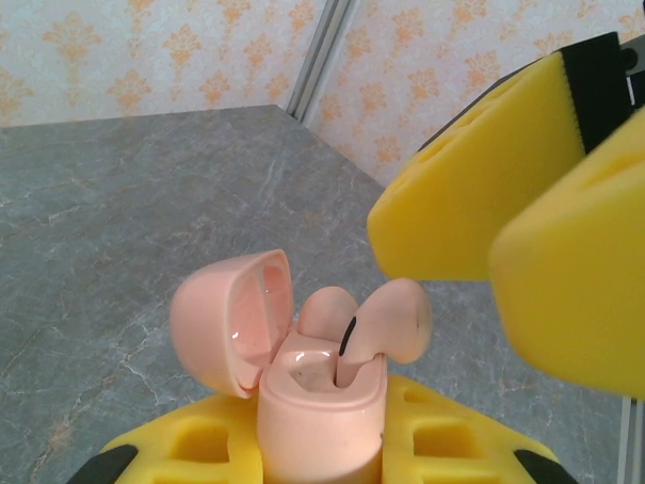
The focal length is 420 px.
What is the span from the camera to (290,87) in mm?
789

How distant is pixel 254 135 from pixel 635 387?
0.663 m

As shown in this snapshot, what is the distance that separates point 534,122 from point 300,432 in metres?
0.085

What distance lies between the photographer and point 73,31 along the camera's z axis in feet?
1.480

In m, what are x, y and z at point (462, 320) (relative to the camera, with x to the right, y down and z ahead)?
(0.172, 0.097, 0.518)

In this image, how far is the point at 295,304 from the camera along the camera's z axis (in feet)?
1.399

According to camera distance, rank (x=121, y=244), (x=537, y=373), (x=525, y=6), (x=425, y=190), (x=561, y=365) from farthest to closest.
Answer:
(x=525, y=6) > (x=537, y=373) > (x=121, y=244) > (x=425, y=190) > (x=561, y=365)

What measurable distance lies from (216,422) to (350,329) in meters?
0.028

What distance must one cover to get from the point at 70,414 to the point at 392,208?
0.284 meters

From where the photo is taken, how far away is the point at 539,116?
3.84 inches

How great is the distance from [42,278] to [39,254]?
29 mm

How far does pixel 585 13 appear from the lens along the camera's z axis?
53.2 cm

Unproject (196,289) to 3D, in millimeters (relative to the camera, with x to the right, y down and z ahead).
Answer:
(-20, 8, 67)

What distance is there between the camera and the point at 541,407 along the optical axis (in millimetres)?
456

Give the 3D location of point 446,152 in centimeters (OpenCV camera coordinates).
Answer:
(2.7, -2.0, 9.4)

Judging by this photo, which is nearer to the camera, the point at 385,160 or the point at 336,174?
the point at 336,174

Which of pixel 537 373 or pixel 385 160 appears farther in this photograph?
pixel 385 160

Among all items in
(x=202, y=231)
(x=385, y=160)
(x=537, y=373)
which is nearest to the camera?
(x=202, y=231)

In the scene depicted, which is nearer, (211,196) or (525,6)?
(211,196)

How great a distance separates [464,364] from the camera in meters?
0.460

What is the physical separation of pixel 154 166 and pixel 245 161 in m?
0.134

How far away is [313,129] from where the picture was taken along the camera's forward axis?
833 millimetres

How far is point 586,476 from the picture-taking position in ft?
1.344
